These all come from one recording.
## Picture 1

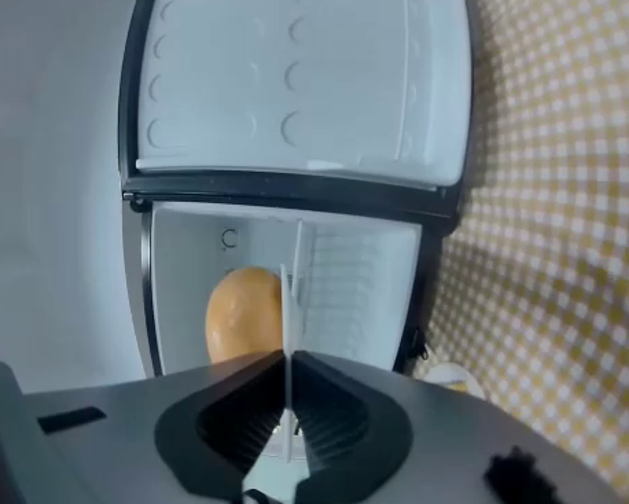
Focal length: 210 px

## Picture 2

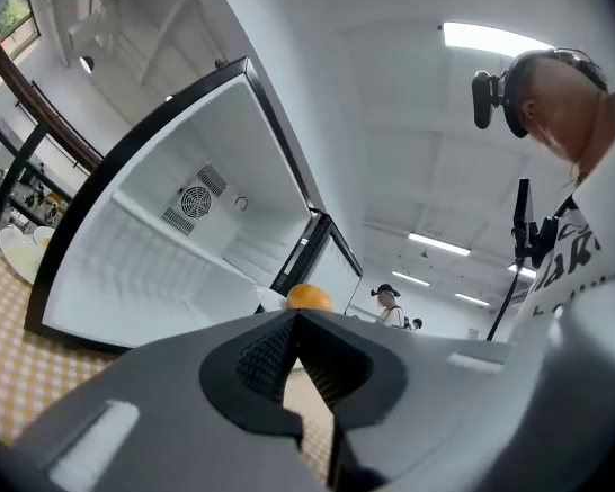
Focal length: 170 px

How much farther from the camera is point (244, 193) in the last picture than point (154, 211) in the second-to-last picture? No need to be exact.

8 inches

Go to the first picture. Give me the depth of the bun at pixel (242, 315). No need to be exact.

5 inches

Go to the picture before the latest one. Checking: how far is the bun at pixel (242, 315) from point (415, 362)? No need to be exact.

13 inches

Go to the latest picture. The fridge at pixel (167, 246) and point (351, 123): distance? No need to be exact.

106 inches

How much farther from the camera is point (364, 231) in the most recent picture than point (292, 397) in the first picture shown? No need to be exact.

180 inches

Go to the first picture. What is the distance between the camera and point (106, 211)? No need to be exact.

38 inches

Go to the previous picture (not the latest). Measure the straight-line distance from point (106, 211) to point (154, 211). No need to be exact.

52 inches

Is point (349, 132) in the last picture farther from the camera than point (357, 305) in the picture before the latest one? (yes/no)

Yes

